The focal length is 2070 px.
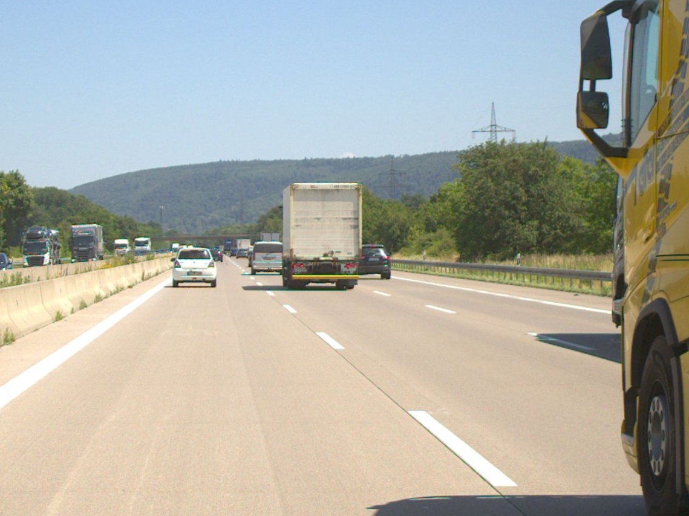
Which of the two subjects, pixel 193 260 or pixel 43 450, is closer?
pixel 43 450

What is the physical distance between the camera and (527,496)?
12.7m

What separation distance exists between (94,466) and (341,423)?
3.96m

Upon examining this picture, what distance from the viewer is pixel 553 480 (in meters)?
13.5

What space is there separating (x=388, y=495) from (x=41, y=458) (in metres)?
3.10

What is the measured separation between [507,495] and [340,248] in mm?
60228

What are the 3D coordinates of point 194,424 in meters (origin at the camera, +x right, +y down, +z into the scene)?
(-1.27, 1.40, 17.44)

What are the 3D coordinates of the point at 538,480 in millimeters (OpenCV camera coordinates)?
(1260, 1434, 13541)

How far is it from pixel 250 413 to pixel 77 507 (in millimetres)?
6741

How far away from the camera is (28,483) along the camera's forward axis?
42.8 feet

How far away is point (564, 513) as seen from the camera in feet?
39.1

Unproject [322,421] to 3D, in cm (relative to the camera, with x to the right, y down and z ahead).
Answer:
(-19, 141, 1804)

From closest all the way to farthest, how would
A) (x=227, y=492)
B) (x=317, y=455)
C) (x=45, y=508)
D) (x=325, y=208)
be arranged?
(x=45, y=508) < (x=227, y=492) < (x=317, y=455) < (x=325, y=208)

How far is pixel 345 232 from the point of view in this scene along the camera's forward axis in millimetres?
72939

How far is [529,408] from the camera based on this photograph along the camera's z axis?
19411 millimetres

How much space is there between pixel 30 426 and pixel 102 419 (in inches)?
34.9

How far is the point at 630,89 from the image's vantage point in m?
10.6

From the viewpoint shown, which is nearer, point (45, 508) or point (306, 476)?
point (45, 508)

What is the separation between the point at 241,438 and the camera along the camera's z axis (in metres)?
16.2

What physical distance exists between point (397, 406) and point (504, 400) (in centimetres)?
133

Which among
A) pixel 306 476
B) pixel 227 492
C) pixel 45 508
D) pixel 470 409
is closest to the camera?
pixel 45 508

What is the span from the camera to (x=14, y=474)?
13586 mm

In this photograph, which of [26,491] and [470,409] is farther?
[470,409]
